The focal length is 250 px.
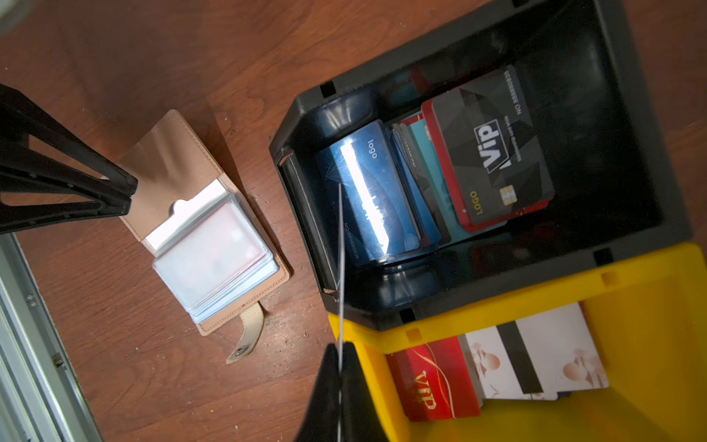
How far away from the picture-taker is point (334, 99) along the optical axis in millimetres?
119

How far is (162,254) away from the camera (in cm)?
22.5

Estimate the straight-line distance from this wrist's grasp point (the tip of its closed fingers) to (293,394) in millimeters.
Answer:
175

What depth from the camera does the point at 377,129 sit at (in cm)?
16.6

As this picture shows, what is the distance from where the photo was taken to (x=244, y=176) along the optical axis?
0.22 m

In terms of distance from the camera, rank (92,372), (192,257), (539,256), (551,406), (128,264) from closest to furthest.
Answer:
(539,256) → (551,406) → (192,257) → (128,264) → (92,372)

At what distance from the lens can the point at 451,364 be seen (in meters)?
0.18

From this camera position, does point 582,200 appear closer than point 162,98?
Yes

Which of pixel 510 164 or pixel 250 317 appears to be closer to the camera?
pixel 510 164

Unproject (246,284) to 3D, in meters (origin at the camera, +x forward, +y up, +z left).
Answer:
(0.217, -0.057, 0.082)

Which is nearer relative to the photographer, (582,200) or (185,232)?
(582,200)

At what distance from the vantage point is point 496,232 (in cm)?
16.6

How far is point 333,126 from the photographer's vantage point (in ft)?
0.51

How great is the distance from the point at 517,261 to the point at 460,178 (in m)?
0.07

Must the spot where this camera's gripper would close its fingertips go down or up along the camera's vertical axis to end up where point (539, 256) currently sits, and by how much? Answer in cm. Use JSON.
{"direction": "up", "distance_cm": 3.2}

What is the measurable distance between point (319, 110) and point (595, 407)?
0.24 meters

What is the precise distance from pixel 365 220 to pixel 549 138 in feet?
0.41

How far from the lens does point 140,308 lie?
0.25 metres

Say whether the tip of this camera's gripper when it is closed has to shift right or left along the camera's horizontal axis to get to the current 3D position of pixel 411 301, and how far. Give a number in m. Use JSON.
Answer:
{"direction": "right", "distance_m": 0.036}

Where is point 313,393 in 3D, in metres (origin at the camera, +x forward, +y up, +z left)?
(0.069, -0.047, 0.008)

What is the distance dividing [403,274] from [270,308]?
12.9cm

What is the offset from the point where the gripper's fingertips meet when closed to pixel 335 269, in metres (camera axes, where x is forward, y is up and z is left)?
(0.071, 0.017, 0.003)

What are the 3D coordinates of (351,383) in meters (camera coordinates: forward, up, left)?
(0.071, -0.045, -0.003)

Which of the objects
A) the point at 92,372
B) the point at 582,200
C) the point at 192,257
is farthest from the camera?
the point at 92,372

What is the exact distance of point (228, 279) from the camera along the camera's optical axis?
0.711 feet

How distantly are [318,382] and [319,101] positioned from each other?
10.8cm

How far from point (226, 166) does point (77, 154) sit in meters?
0.09
